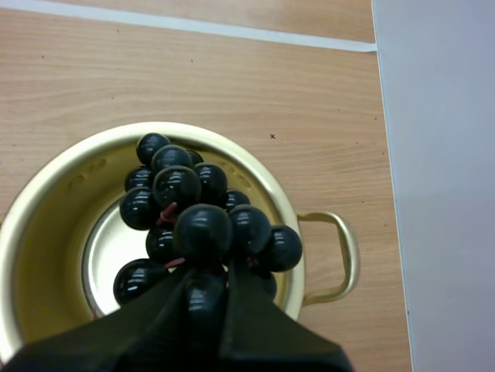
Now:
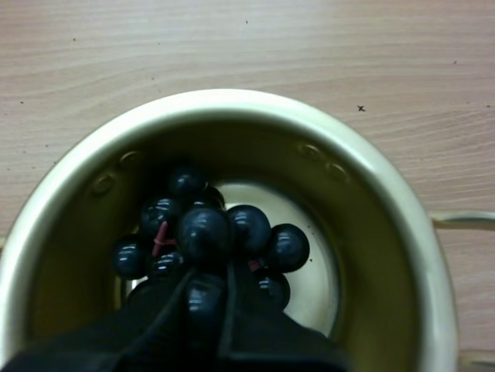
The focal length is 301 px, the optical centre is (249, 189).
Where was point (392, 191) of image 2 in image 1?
[274, 196]
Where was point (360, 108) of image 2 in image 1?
[272, 136]
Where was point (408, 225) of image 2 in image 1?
[281, 218]
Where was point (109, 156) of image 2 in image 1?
[85, 162]
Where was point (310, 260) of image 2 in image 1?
hidden
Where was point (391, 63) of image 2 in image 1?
[296, 105]
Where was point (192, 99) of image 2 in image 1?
[148, 127]
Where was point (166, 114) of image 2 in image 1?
[129, 136]
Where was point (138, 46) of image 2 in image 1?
[101, 70]
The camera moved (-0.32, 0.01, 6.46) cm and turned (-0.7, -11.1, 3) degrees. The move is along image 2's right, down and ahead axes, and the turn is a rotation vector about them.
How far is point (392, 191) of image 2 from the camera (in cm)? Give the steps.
Same point in image 1: (274, 196)
Lens distortion: small
Corrected for the turn = (274, 196) rotated by (0.7, 11.1, -3) degrees = (335, 190)
Shift in x = 335 - 392 = -57 px
Pixels from centre = 335 - 249 = 86 px
Depth = (focal length · move right - pixels from centre · move ahead) / shift = (301 · (-0.32) - 86 · 6.46) / (-57) = (-96.32 - 555.56) / (-57) = -651.88 / (-57) = 11.4 cm
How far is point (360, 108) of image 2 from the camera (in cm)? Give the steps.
Same point in image 1: (272, 136)
Lens distortion: small
Corrected for the turn = (272, 136) rotated by (0.7, 11.1, -3) degrees = (329, 128)
Shift in x = 329 - 360 = -31 px
Pixels from centre = 329 - 249 = 80 px
Depth = (focal length · move right - pixels from centre · move ahead) / shift = (301 · (-0.32) - 80 · 6.46) / (-31) = (-96.32 - 516.8) / (-31) = -613.12 / (-31) = 19.8 cm
